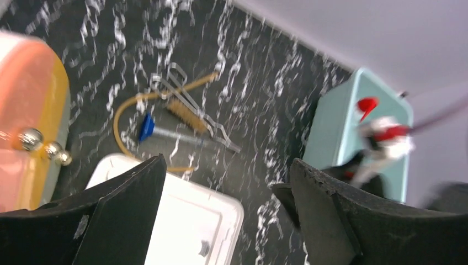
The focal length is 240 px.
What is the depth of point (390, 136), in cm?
23.2
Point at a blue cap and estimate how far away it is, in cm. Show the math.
Position in the image: (148, 122)
Endpoints: (144, 140), (150, 117)
Apparent size = √((150 - 144)² + (140 - 117)²) = 24 px
Real size ≈ 4.3 cm
Depth = focal length × real size / apparent size = 240 × 4.3 / 24 = 43.0 cm
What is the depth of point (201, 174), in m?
0.491
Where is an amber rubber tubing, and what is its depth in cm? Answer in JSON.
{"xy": [150, 96], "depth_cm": 47.6}
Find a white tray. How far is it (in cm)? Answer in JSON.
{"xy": [200, 215], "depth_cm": 47.0}
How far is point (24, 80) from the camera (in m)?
0.204
